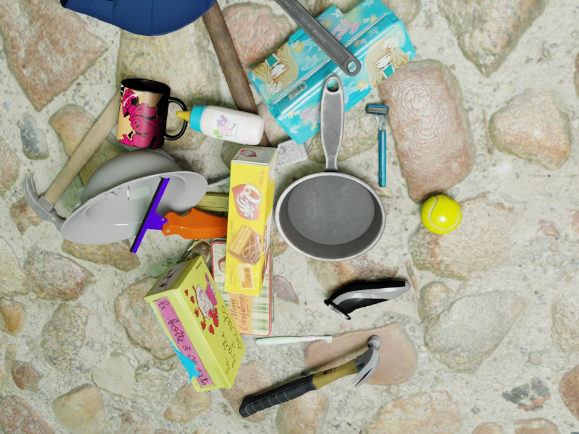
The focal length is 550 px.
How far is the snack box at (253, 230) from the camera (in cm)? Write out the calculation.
Endpoints: (254, 146), (245, 294)
Real span ≈ 24.8 cm
Span in pixels = √((254 − 245)² + (294 − 146)²) = 148 px
Depth = focal length × real span / span in pixels = 550 × 24.8 / 148 = 92.2 cm
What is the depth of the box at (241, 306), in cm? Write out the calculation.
Endpoints: (270, 244), (270, 333)
Real span ≈ 17.2 cm
Span in pixels = 333 − 244 = 89 px
Depth = focal length × real span / span in pixels = 550 × 17.2 / 89 = 106.3 cm
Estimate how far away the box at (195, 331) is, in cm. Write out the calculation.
Endpoints: (168, 267), (229, 388)
Real span ≈ 24.8 cm
Span in pixels = √((229 − 168)² + (388 − 267)²) = 136 px
Depth = focal length × real span / span in pixels = 550 × 24.8 / 136 = 100.3 cm
